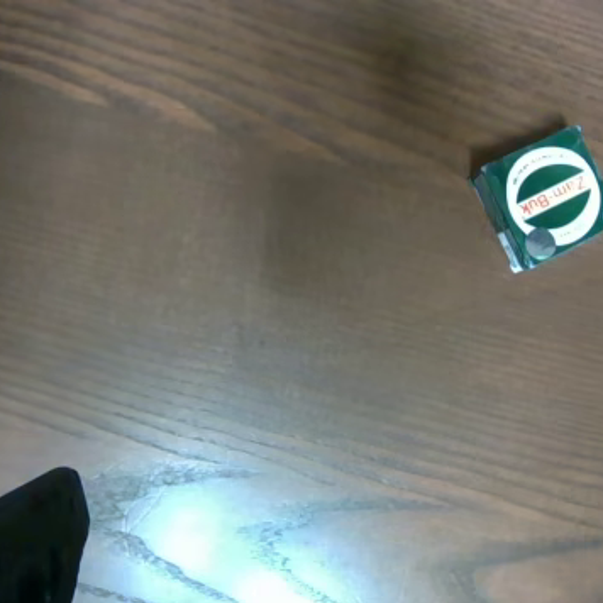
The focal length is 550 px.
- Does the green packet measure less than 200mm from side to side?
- Yep
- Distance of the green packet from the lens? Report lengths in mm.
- Around 306mm
